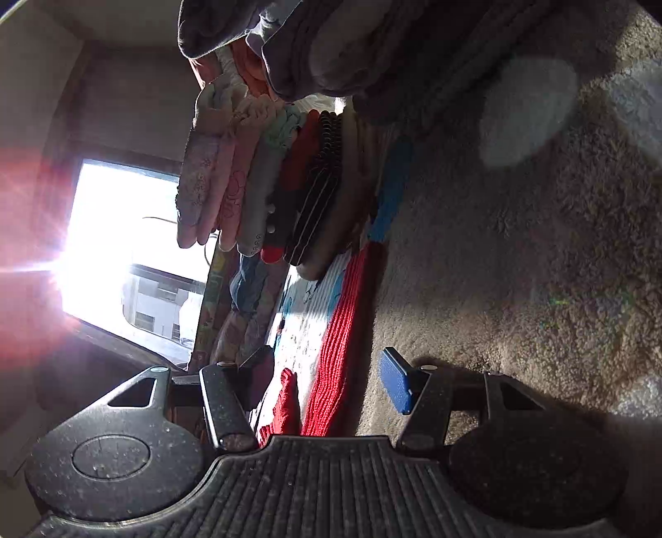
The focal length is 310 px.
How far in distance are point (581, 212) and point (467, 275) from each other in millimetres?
58

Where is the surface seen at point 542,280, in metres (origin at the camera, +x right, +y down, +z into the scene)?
(0.068, 0.000, 0.080)

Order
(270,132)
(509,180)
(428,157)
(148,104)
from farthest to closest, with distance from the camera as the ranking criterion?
1. (148,104)
2. (270,132)
3. (428,157)
4. (509,180)

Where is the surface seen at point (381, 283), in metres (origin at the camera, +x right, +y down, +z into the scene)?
(0.038, 0.003, 0.214)

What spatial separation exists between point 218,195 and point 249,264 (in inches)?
42.40

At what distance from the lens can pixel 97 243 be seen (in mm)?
1781

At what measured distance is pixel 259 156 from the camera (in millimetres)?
330

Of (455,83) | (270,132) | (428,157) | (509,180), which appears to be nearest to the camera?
(509,180)

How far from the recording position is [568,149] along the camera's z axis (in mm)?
73

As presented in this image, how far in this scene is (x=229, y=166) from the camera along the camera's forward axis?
325mm

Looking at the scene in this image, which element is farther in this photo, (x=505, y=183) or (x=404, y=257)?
(x=404, y=257)

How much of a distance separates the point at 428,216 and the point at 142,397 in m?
0.16

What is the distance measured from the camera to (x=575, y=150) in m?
0.07

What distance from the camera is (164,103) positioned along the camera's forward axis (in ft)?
5.09

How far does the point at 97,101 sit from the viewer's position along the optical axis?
143.8 centimetres

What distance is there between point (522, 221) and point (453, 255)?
4.3 centimetres

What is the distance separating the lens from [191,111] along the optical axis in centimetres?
159.9

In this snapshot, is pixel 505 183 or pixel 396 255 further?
pixel 396 255

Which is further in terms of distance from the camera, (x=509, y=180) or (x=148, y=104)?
(x=148, y=104)

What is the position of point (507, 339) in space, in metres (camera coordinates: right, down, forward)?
(0.060, 0.020, 0.089)

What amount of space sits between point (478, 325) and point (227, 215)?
359mm

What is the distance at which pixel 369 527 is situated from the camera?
0.04 meters

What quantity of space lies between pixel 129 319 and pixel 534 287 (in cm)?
238.9
